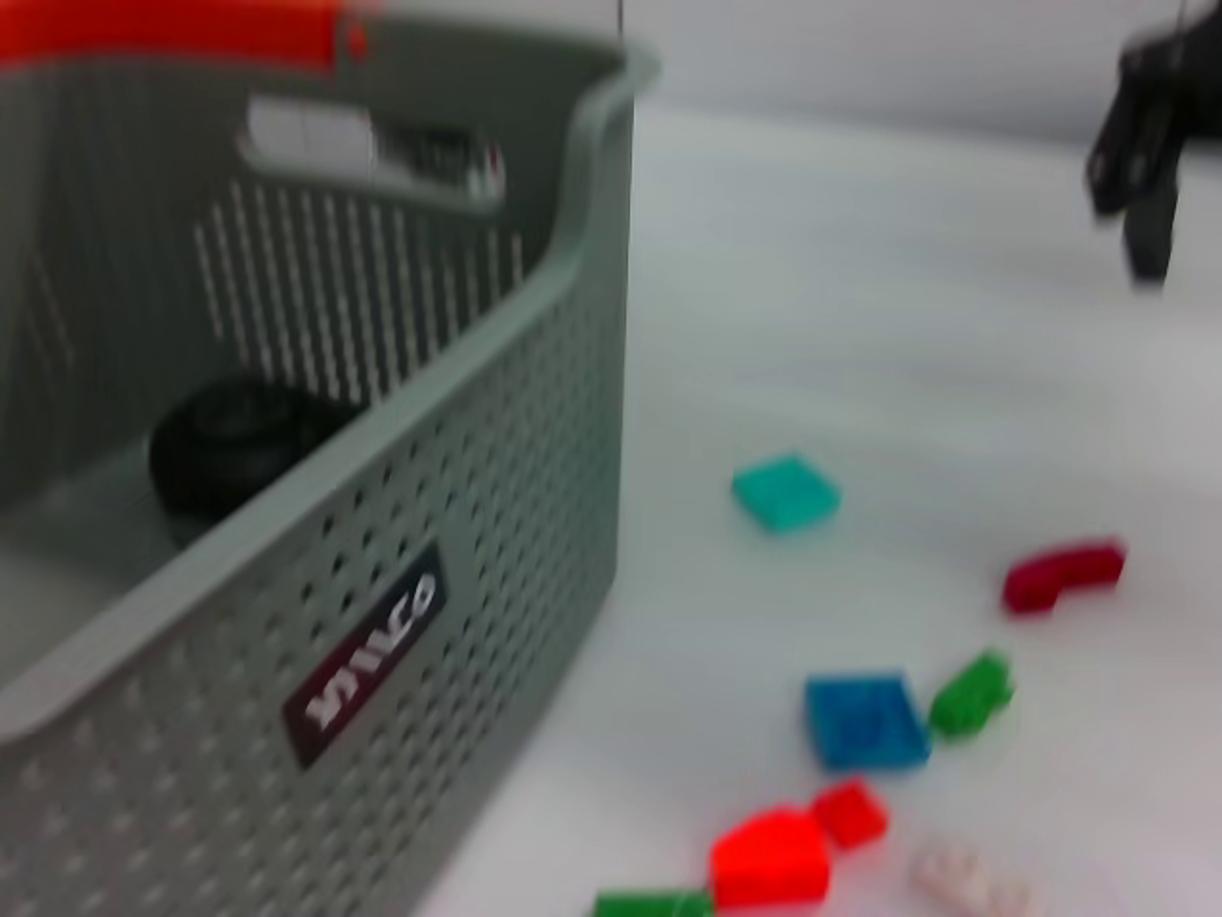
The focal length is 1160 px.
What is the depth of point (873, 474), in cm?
48.7
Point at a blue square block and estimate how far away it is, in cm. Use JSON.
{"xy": [863, 725], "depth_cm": 36.0}
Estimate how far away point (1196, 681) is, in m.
0.385
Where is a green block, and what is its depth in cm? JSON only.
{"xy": [978, 692], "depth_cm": 36.6}
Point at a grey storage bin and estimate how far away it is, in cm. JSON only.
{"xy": [409, 587], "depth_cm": 26.6}
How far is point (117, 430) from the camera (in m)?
0.485
